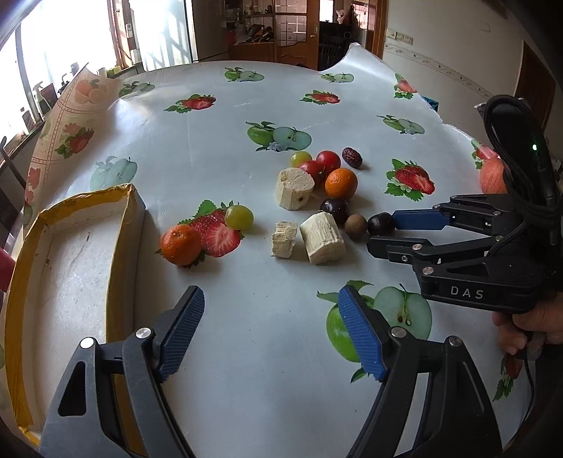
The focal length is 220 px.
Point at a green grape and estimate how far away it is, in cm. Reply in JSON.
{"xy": [239, 218], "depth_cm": 19.4}
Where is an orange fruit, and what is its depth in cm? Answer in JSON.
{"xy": [180, 243], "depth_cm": 16.4}
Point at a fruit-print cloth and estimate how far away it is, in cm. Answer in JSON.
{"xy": [263, 372], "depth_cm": 12.6}
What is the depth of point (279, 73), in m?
0.434
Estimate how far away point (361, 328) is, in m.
0.081
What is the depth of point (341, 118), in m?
0.329
